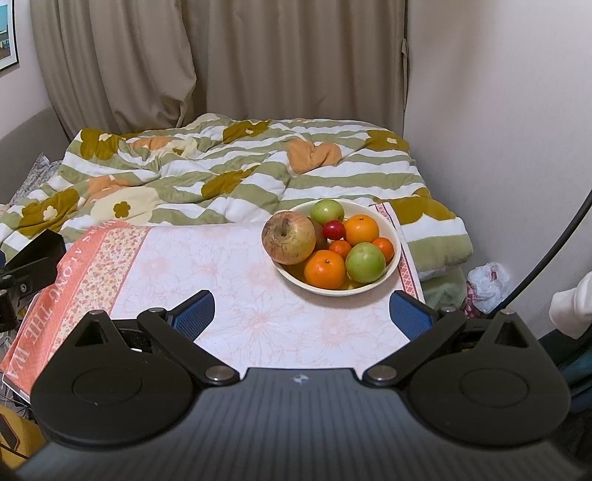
[INFO] the surface at (87, 134) depth (from camera): 38.6 inches
[INFO] the surface at (294, 125) depth estimate: 50.3 inches
[INFO] the surface at (303, 19) distance from viewpoint: 42.1 inches
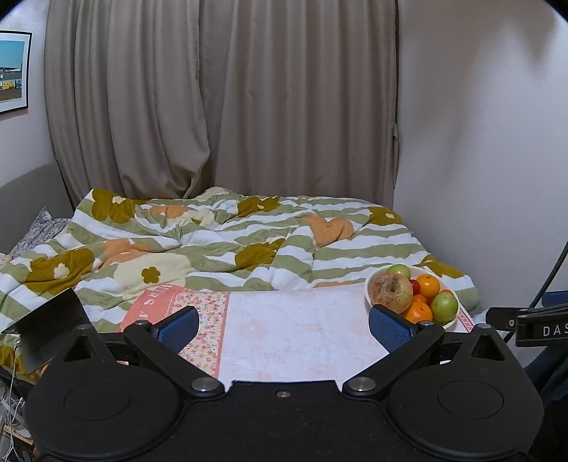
[INFO] the surface at (365, 220) depth (from camera): 47.1 inches
[INFO] the surface at (123, 103) depth estimate: 43.0 inches
[INFO] the surface at (340, 186) distance from viewpoint: 63.8 inches
